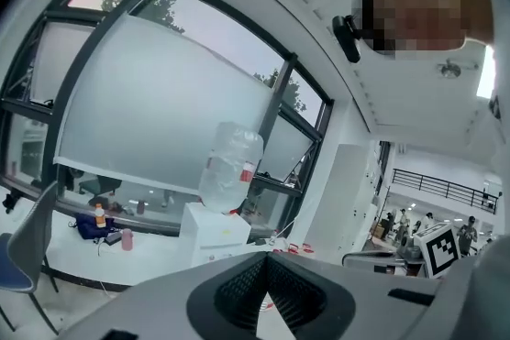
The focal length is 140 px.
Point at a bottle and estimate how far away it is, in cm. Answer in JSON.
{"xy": [238, 148], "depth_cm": 63.1}
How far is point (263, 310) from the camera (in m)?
0.842
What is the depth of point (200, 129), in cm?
103.4
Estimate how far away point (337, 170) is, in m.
1.685
